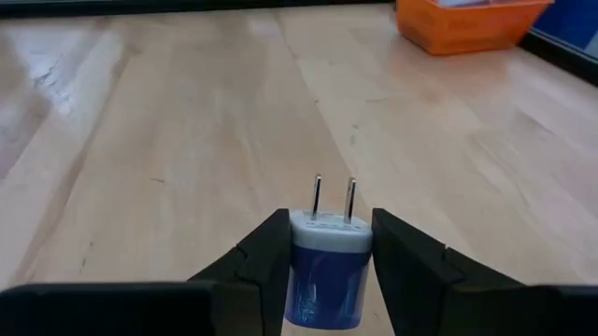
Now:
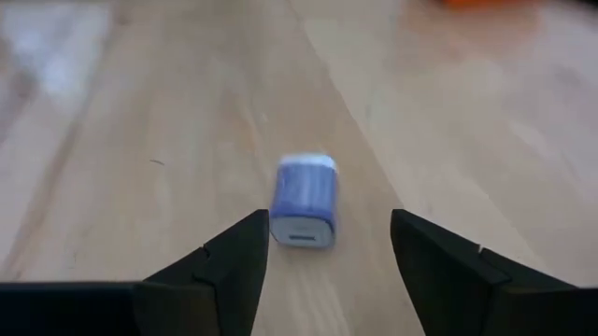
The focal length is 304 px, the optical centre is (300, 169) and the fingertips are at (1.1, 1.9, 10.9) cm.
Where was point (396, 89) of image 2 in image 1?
[378, 123]
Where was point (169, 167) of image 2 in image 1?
[171, 186]
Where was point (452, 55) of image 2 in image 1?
[429, 96]
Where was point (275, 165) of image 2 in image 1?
[267, 188]
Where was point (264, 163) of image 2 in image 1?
[258, 186]
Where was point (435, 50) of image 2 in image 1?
[414, 91]
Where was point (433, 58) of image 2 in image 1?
[411, 98]
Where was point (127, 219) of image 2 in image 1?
[133, 231]
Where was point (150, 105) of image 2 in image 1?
[157, 130]
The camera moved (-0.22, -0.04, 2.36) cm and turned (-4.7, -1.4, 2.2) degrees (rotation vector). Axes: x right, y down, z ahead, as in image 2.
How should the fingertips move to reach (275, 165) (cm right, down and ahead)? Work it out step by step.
Match in image 1: (267, 188)
Lens distortion: small
Without the rotation = (267, 188) rotated by (4.7, 1.4, -2.2) degrees = (275, 164)
Disparity in y = 164 − 165 = -1 px, too small to triangulate
Estimated depth ≈ 18.3 cm
Right of the camera = (x − centre x) × depth ÷ focal length = (275 − 300) × 18.3 ÷ 304 = -1.5 cm
Down from the camera = (y − centre y) × depth ÷ focal length = (165 − 169) × 18.3 ÷ 304 = -0.2 cm
From the fingertips = (right, down, depth) − fingertips = (-1.5, -0.2, 18.3) − (1.1, 1.9, 10.9) = (-2.6, -2.1, 7.4) cm
Between the fingers? no
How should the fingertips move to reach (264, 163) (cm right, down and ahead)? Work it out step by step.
Match in image 1: (258, 186)
Lens distortion: small
Without the rotation = (258, 186) rotated by (4.7, 1.4, -2.2) degrees = (266, 162)
Disparity in x = 266 − 264 = 2 px, too small to triangulate
Estimated depth ≈ 18.4 cm
Right of the camera = (x − centre x) × depth ÷ focal length = (264 − 300) × 18.4 ÷ 304 = -2.2 cm
Down from the camera = (y − centre y) × depth ÷ focal length = (163 − 169) × 18.4 ÷ 304 = -0.4 cm
From the fingertips = (right, down, depth) − fingertips = (-2.2, -0.4, 18.4) − (1.1, 1.9, 10.9) = (-3.3, -2.3, 7.5) cm
Between the fingers? no
